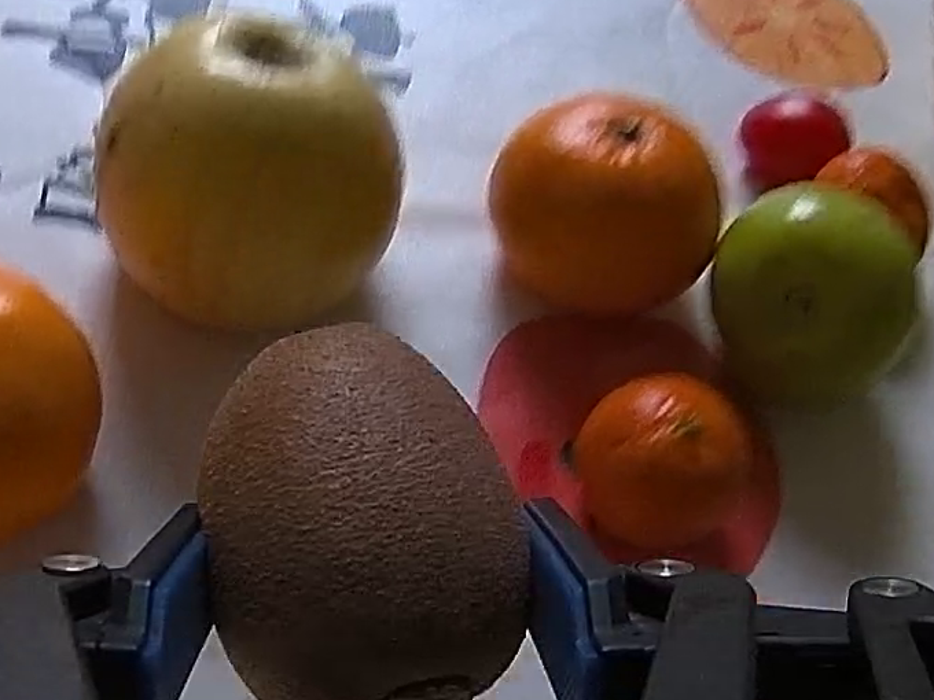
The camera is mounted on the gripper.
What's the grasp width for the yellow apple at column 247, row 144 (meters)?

Around 0.069 m.

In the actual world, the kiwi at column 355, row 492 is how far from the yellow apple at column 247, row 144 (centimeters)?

Around 10.8 cm.

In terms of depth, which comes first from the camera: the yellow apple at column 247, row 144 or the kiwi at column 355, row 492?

The kiwi.

